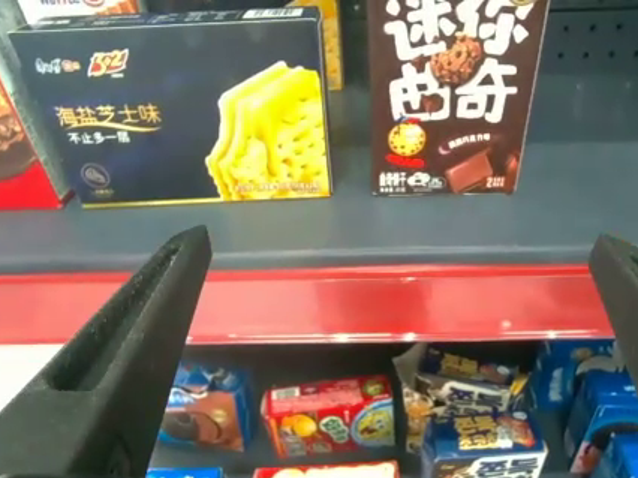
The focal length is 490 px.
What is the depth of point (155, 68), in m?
0.262
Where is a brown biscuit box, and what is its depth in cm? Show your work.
Position in the image: (456, 47)
Opposite edges: (372, 97), (530, 97)
Size in the image = 530 - 372 = 158 px
Actual size ~ 8.9 cm
Distance from the camera = focal length * actual size / size in the image = 490 * 8.9 / 158 = 27.6 cm
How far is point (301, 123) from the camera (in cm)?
28.1
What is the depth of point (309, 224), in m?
0.295
